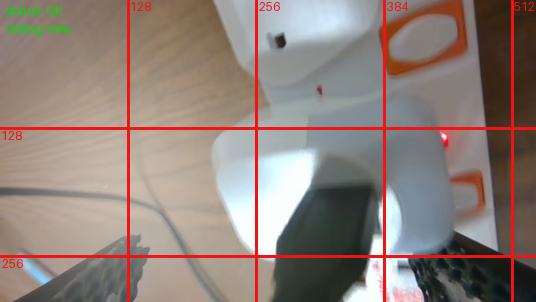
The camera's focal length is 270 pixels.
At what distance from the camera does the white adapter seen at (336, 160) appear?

6.4 centimetres

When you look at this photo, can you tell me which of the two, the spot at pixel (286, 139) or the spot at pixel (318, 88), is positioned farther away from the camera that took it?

the spot at pixel (318, 88)

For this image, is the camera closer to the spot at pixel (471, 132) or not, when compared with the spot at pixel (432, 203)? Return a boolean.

false

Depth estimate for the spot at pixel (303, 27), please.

8.2 centimetres

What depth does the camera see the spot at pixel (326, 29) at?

7.9 centimetres

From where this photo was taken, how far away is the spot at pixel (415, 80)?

8.2 centimetres

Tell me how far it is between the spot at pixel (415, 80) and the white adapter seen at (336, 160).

4.1 centimetres

